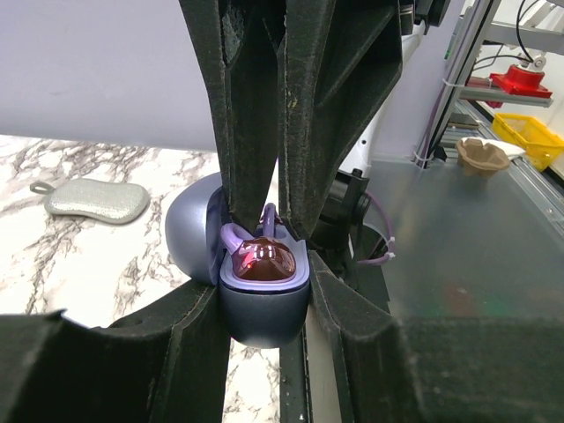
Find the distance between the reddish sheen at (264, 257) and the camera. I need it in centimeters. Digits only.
10.3
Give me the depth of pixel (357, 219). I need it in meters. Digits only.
0.468
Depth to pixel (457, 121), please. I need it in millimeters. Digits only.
959
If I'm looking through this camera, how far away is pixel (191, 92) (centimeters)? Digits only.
69.0
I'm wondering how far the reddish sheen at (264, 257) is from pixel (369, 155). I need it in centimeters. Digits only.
36.7
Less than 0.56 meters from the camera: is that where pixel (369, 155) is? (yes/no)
yes
